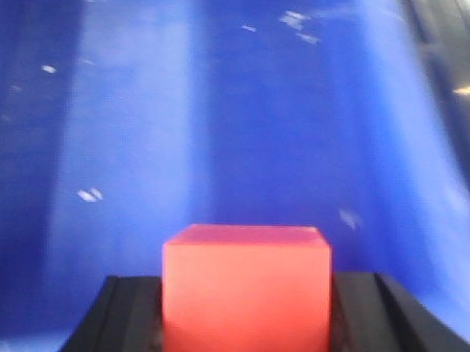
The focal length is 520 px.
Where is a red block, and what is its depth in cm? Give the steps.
Location: (246, 296)
Edges: (163, 316), (329, 319)
Span in pixels = √((329 - 163)² + (319 - 316)²) = 166 px
Actual span ≈ 3.3 cm
Distance from the camera = focal length × actual span / span in pixels = 520 × 3.3 / 166 = 10.3 cm
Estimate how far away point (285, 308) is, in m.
0.103
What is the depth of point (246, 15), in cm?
54.6
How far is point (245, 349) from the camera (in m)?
0.104
